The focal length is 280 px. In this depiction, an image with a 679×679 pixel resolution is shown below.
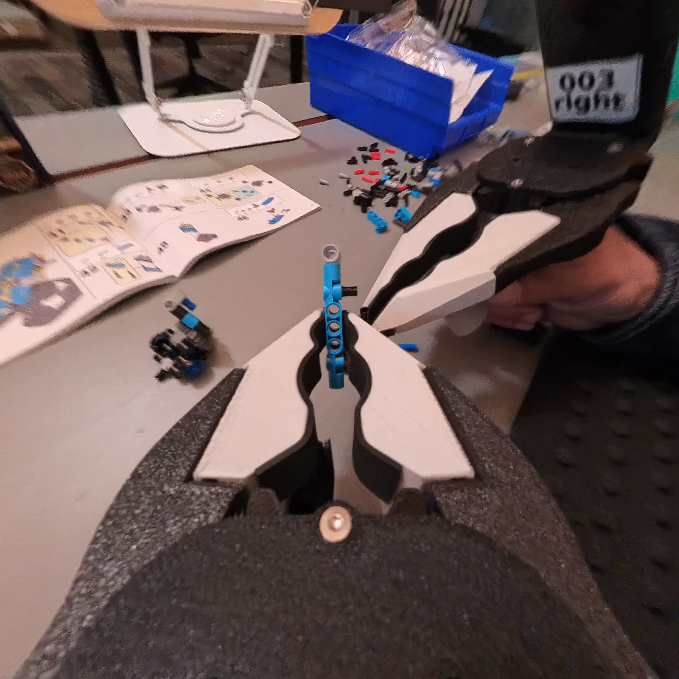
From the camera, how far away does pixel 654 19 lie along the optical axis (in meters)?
0.105

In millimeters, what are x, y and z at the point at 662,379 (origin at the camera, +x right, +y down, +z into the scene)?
(238, 29, 210)

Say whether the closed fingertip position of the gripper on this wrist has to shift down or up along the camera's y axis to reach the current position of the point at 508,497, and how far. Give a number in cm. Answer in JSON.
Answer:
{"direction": "down", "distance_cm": 4.7}

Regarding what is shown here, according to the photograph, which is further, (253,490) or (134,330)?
(134,330)

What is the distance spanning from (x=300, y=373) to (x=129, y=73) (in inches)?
133.82

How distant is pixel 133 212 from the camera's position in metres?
0.273

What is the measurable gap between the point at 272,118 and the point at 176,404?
49.4 centimetres

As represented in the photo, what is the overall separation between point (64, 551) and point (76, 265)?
0.660 feet

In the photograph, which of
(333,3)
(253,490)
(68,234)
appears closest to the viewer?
(253,490)

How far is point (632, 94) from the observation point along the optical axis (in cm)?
12.7

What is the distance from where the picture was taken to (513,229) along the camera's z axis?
0.448 feet

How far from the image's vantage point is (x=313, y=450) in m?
0.073

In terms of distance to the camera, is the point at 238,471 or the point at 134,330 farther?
the point at 134,330

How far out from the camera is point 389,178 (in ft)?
1.280

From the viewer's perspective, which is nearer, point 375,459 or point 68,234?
point 375,459

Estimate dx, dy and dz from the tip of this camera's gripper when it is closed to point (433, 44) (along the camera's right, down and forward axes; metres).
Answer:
(0.154, -0.471, 0.315)

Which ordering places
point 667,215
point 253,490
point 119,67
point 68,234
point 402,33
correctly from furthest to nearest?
point 119,67 → point 402,33 → point 667,215 → point 68,234 → point 253,490

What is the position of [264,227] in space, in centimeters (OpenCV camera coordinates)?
(-7.8, -11.7, 29.8)

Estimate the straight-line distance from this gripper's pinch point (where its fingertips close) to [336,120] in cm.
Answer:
51.6

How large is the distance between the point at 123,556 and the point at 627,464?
0.243m

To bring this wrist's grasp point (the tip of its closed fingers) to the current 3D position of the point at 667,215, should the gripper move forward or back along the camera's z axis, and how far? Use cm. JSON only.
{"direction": "forward", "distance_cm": 29.1}

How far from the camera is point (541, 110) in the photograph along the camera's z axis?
0.705 metres

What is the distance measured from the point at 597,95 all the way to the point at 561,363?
0.170 metres

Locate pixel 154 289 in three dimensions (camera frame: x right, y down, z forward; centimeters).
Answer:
(-15.5, -4.2, 23.8)

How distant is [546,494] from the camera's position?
0.198 ft

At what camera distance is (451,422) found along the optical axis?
76mm

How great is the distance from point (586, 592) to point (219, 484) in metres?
0.069
